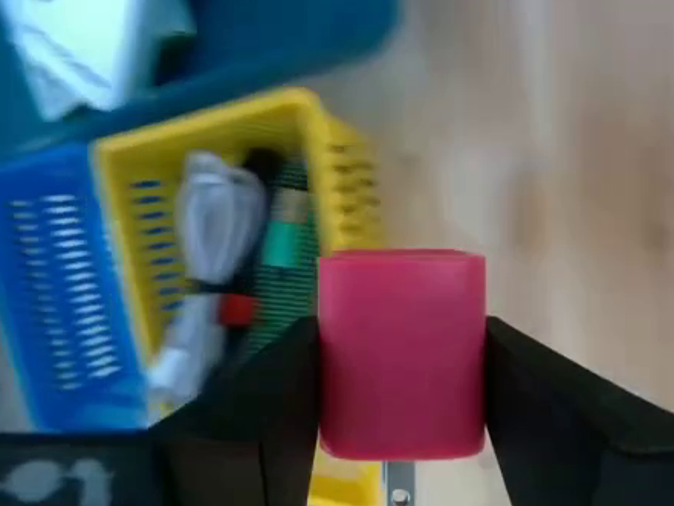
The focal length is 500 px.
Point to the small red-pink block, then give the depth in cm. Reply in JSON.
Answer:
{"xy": [401, 350], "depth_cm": 9.0}

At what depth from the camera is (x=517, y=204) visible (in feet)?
0.59

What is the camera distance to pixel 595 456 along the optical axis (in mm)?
60

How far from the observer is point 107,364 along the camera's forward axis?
1.045 ft

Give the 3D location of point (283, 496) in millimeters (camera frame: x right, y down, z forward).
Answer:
(-8, 37, 75)

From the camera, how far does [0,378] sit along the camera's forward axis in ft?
8.32

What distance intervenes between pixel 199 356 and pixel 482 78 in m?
0.15

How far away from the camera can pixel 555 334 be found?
18.4 cm

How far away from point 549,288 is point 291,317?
97mm

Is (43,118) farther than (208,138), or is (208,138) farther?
(43,118)

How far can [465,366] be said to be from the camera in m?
0.09

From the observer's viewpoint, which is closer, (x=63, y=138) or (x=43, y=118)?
(x=63, y=138)

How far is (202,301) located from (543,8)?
0.17m

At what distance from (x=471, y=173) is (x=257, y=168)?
84 millimetres

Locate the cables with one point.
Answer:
[216,236]

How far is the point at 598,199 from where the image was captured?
6.55 inches

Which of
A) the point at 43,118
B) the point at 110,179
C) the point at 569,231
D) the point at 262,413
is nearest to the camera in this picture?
the point at 262,413

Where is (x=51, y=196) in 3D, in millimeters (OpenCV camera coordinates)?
(-168, -33, 298)

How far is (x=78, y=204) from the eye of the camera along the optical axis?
309 millimetres
